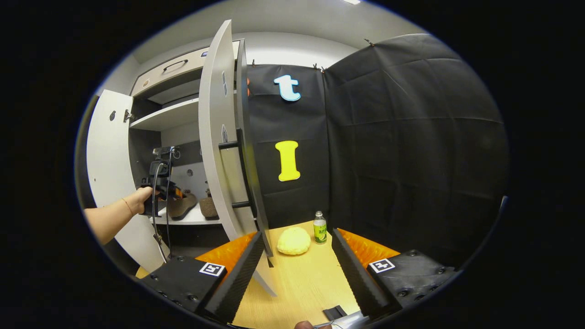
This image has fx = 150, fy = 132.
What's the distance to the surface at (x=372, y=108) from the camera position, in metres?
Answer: 0.706 m
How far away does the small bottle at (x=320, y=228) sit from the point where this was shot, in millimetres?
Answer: 672 mm
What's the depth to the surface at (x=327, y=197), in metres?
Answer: 1.265 m
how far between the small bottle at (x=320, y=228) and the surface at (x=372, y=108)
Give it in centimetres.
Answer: 80.8 cm
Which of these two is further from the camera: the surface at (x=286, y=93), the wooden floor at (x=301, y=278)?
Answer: the surface at (x=286, y=93)
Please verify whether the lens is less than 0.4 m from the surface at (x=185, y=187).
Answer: no
